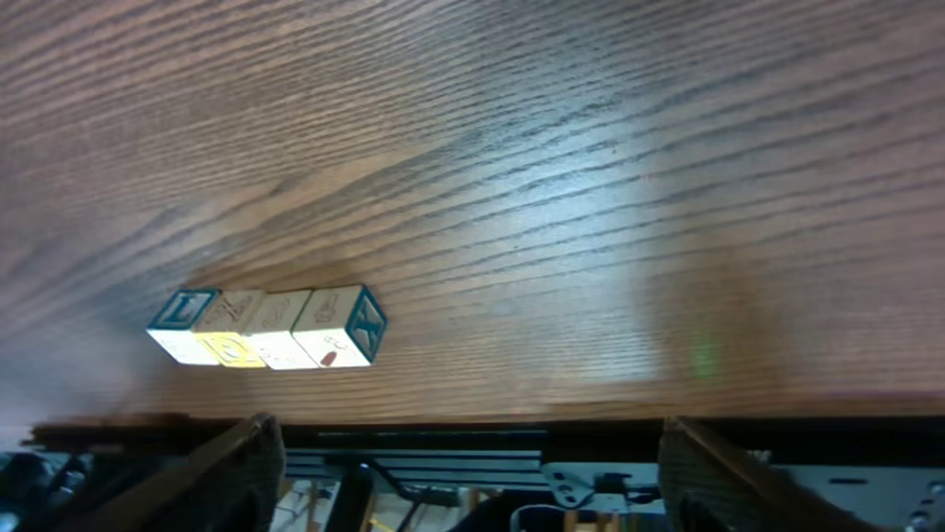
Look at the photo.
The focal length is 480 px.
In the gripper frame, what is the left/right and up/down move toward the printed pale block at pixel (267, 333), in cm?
left 10.0 cm, down 5.8 cm
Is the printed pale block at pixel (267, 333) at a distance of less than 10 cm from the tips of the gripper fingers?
no
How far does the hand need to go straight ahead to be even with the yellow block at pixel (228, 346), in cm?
approximately 13.9 cm
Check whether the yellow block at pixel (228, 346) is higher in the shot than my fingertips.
yes
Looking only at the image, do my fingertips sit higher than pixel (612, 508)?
yes
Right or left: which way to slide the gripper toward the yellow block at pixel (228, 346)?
left
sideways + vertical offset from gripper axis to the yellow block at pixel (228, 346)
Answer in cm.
left 12.8 cm, down 7.3 cm
